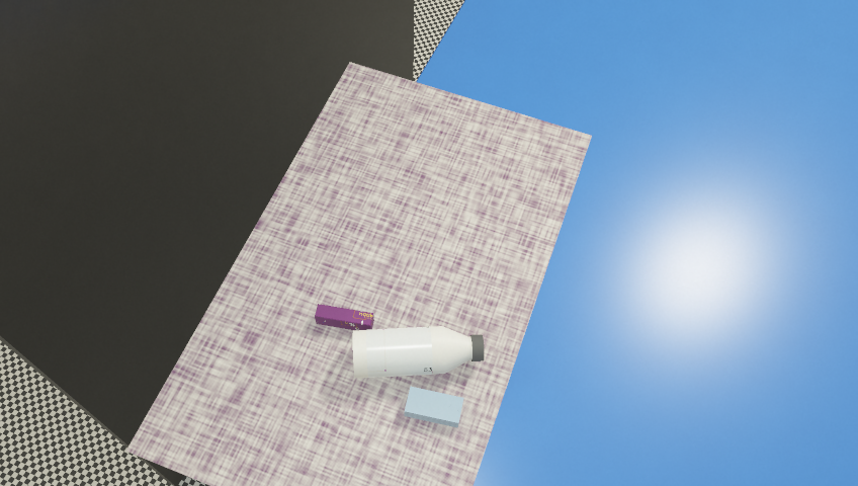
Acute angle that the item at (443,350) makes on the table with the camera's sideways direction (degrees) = 4
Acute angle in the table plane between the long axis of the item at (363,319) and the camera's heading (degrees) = 83
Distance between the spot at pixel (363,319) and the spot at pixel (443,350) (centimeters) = 10.7
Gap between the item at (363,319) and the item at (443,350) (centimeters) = 0.9
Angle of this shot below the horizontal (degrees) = 60
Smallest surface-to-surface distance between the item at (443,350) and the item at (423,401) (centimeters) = 1.2
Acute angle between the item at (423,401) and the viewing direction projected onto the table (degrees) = 80
